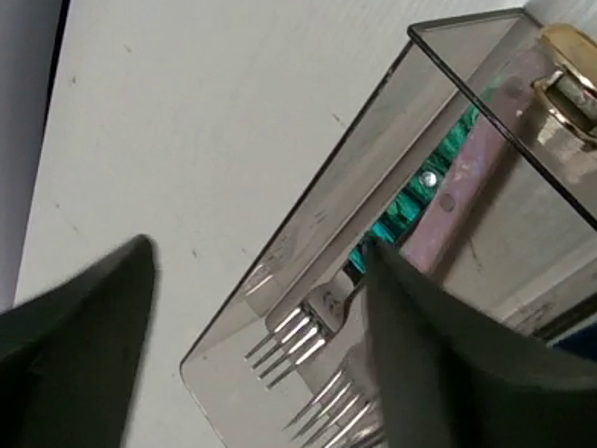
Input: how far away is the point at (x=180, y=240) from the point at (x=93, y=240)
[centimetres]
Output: ~12.5 cm
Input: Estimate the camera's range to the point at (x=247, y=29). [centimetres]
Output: ~28.2 cm
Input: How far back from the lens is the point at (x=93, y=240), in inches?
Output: ~18.6 in
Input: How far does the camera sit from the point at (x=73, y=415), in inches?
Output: ~3.6 in
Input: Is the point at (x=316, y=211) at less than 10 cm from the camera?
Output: Nope
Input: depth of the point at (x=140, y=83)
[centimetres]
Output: ~35.8 cm
